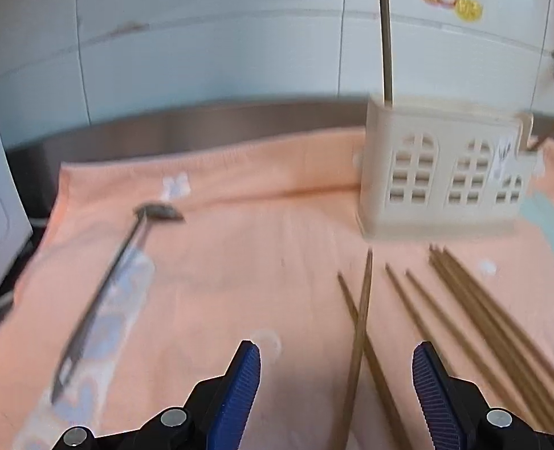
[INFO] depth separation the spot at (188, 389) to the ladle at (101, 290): 7 centimeters
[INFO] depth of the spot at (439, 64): 41 centimeters
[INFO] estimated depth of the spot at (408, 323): 26 centimeters
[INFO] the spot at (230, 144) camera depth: 42 centimeters
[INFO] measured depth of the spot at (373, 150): 31 centimeters
